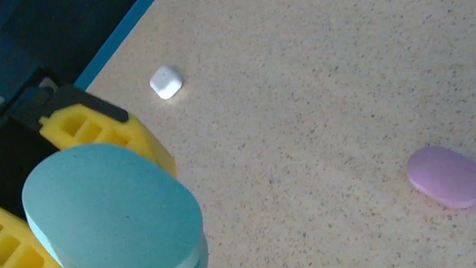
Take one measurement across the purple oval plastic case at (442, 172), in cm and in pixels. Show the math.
True span ≈ 4.8 cm
Edge pixels: (442, 148), (442, 203)
Span in the image = 203 - 148 = 55 px
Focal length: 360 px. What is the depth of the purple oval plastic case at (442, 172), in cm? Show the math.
Distance from the camera = focal length × true span / span in the image = 360 × 4.8 / 55 = 31.4 cm
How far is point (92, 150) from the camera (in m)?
0.12
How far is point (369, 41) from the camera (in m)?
0.41
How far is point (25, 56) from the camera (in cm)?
69.5
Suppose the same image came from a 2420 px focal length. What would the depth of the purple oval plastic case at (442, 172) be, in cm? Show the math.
Distance from the camera = focal length × true span / span in the image = 2420 × 4.8 / 55 = 211.2 cm
